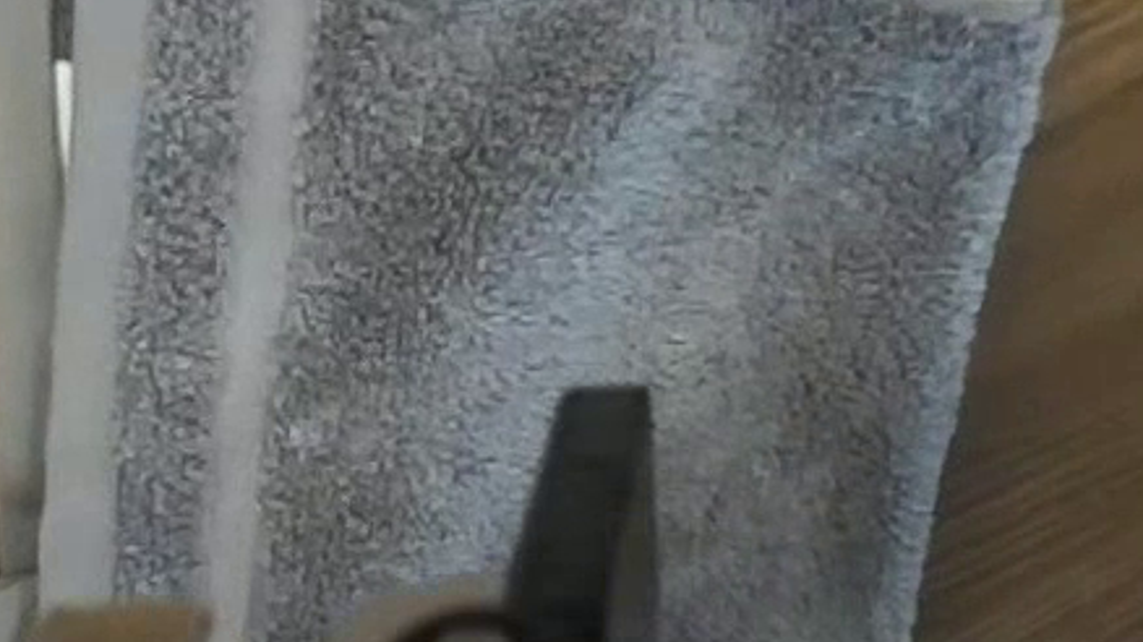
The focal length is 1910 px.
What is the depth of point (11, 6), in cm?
32.6
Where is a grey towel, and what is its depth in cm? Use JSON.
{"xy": [549, 126], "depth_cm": 33.2}
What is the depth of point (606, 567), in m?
0.125
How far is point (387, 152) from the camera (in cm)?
33.4
